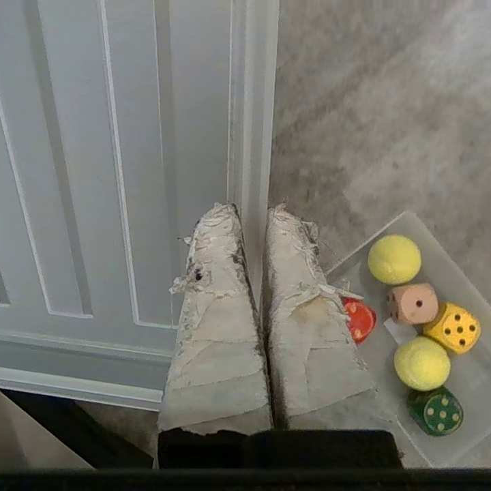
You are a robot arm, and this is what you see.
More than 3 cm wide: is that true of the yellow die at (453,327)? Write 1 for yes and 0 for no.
1
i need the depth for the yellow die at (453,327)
545 mm.
